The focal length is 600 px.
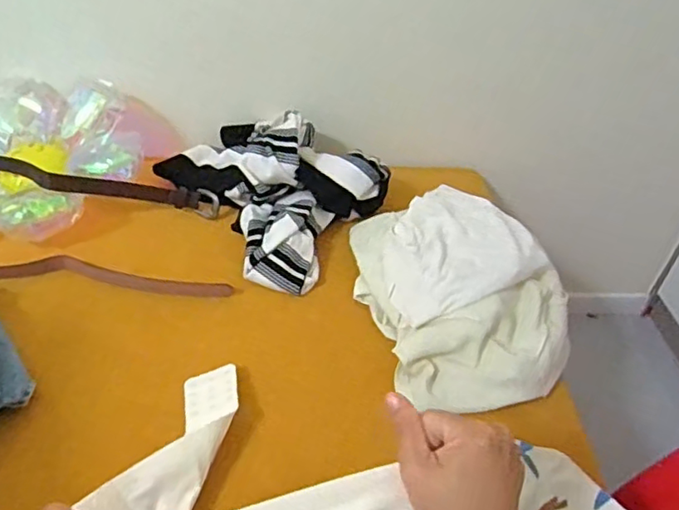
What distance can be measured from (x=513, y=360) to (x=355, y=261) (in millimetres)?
235

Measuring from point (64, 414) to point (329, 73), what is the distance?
77.6cm

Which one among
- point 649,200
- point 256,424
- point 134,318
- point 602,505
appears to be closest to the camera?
point 602,505

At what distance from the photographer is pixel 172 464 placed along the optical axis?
52.1 cm

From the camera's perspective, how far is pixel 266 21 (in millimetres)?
1055

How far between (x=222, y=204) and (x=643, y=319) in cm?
95.9

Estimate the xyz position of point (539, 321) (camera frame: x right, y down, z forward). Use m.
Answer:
(0.236, 0.078, 0.702)

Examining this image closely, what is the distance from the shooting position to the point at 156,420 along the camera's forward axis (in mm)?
590

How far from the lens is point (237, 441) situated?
58.8cm

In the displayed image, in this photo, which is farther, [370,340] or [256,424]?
[370,340]

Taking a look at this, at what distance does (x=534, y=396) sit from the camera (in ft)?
2.13

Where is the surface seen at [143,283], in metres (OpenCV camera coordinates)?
(-0.240, 0.035, 0.730)

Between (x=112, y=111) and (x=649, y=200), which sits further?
(x=649, y=200)

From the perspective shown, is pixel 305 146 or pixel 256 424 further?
pixel 305 146

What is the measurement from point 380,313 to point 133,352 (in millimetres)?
283

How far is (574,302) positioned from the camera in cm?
131.0

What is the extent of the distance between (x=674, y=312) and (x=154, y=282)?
3.394 feet

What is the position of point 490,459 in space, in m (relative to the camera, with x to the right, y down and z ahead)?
(0.094, 0.127, 0.371)

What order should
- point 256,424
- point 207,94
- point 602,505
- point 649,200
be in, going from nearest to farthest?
point 602,505, point 256,424, point 207,94, point 649,200

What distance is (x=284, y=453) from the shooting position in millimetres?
581

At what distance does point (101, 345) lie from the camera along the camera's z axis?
0.65 meters

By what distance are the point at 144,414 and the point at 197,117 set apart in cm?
61.0

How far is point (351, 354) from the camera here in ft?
2.20
